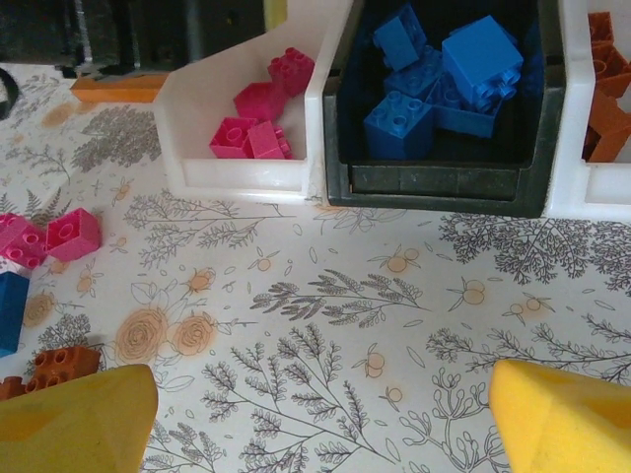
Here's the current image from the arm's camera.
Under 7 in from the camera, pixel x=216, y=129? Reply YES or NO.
NO

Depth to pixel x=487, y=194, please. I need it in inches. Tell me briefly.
The estimated depth of pixel x=487, y=194 from the camera is 8.2 in.

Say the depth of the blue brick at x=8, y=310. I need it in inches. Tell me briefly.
The blue brick at x=8, y=310 sits 11.3 in from the camera.

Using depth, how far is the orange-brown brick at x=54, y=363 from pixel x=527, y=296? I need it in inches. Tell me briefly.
The segment joining the orange-brown brick at x=54, y=363 and pixel x=527, y=296 has a length of 11.5 in.

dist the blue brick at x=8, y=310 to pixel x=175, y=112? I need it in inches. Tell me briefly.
Straight-line distance, the blue brick at x=8, y=310 to pixel x=175, y=112: 7.7 in.

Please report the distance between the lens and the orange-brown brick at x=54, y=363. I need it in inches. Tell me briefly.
Along the camera's viewing axis, the orange-brown brick at x=54, y=363 is 9.7 in out.

